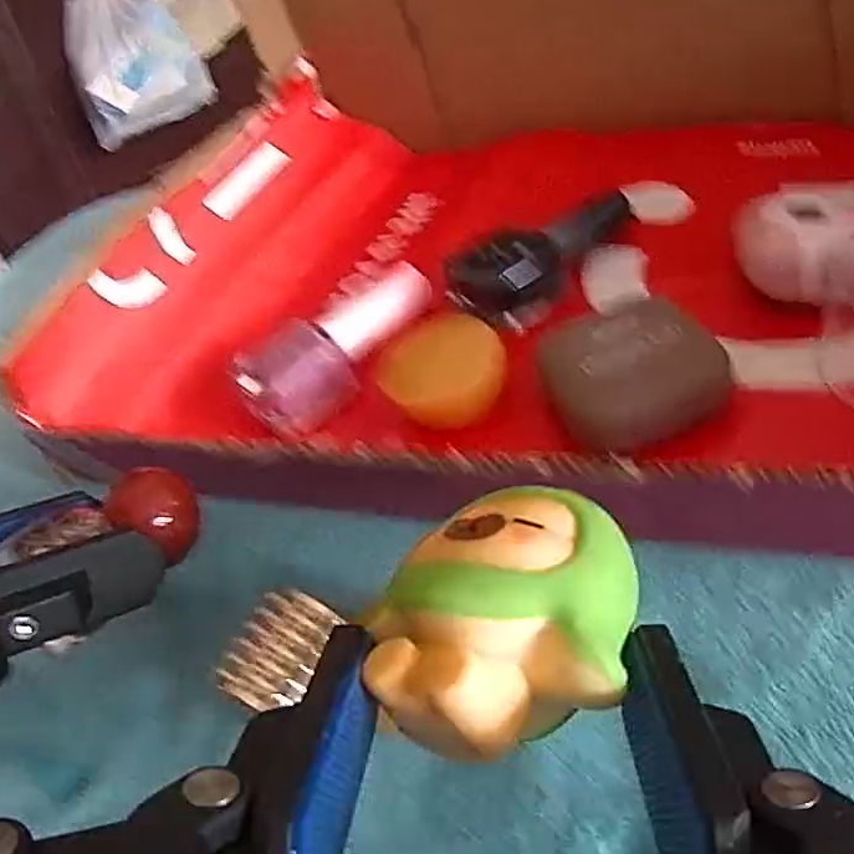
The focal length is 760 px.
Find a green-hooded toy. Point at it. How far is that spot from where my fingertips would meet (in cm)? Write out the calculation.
Where the fingertips would meet: at (503, 662), depth ≈ 12.9 cm
Green-hooded toy: at (505, 619), depth ≈ 10.2 cm
Forward = object depth − fingertip depth = 10.2 − 12.9 = -2.7 cm
Right of the fingertips ≈ 0.0 cm
Down from the fingertips ≈ -1.4 cm
Total distance = √(forward² + right² + down²) = √((-2.7)² + 0.0² + (-1.4)²) = 3.0 cm
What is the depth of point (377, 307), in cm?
26.3
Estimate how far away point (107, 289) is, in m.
0.281
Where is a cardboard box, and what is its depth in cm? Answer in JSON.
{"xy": [808, 8], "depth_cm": 27.9}
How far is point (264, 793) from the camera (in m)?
0.079
